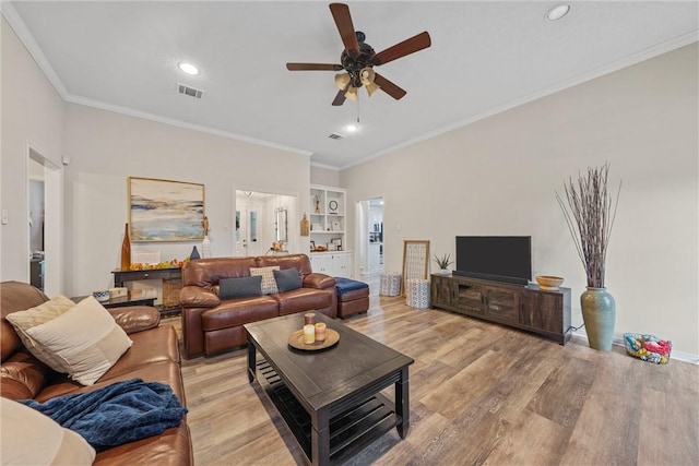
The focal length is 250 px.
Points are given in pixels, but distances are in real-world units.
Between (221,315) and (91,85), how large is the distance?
3.31 metres

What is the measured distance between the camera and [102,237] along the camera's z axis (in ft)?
11.9

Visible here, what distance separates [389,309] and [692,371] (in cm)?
302

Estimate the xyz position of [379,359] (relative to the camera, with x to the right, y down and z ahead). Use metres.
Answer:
(0.19, 0.79, 1.59)

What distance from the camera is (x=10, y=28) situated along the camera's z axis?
2.11m

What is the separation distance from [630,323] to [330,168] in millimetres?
6016

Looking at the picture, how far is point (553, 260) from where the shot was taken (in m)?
3.21

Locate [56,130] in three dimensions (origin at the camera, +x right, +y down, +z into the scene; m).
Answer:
(-3.56, -1.25, 3.08)

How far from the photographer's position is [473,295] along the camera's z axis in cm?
361

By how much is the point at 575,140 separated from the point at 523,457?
11.1ft

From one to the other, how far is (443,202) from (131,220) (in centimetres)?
498

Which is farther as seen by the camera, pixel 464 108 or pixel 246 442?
pixel 464 108

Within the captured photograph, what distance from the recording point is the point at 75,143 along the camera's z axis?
3.44m

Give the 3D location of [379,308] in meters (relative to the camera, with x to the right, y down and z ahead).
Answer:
(0.50, 1.24, 4.20)

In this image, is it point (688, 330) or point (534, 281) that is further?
point (534, 281)

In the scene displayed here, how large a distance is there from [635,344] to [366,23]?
390cm

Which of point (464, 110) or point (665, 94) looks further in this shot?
point (464, 110)

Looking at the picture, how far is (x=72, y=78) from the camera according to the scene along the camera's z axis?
2.97 meters

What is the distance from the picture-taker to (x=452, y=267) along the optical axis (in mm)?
4336

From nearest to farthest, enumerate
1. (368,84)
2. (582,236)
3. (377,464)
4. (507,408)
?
(377,464) → (507,408) → (368,84) → (582,236)

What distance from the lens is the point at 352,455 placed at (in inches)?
53.4

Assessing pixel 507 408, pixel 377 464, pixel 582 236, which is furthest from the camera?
pixel 582 236

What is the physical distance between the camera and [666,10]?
2094 millimetres
